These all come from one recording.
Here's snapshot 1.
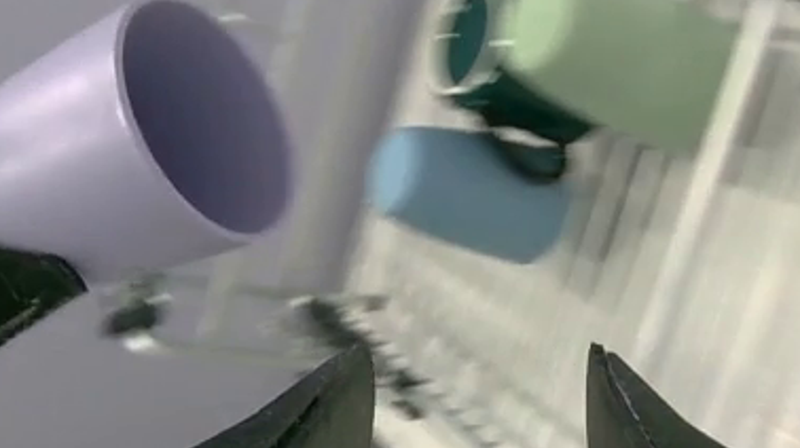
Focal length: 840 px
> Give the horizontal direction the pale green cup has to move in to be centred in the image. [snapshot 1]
Left.
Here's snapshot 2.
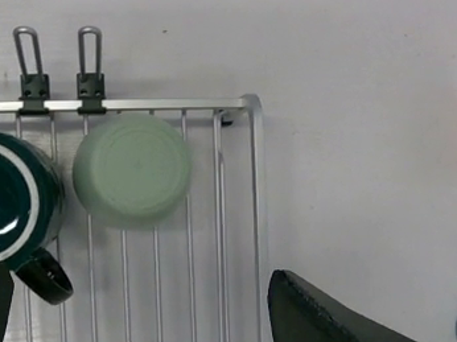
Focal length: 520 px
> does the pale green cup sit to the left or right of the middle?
Left.
